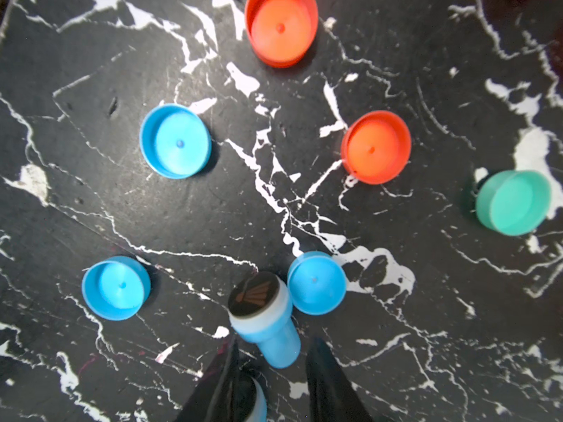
Q1. Could you tell me how far apart point <11, 339> and point <360, 45> really are? Roughly is fine.
A1. It's about 0.20m.

Q2. Any idea how far point <151, 43> is from point <414, 211>? Roughly is fine.
A2. Close to 0.13m.

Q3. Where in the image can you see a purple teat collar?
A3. There isn't a purple teat collar in this view.

Q4. Length of the straight line joining point <203, 37> and the blue stamp @ <269, 328>? Roughly is fine.
A4. Estimated: 0.11m.

